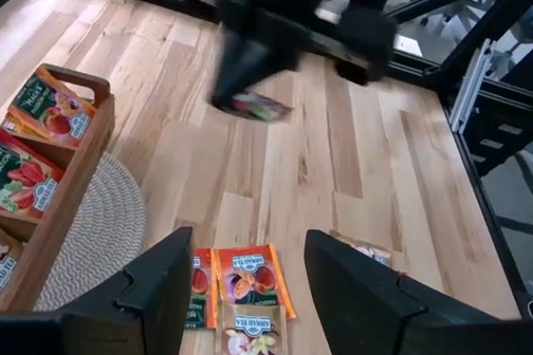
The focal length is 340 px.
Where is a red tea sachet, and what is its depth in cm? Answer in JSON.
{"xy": [252, 285], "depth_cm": 32.5}
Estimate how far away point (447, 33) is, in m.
2.73
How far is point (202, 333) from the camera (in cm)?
29.3
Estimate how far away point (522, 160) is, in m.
2.12
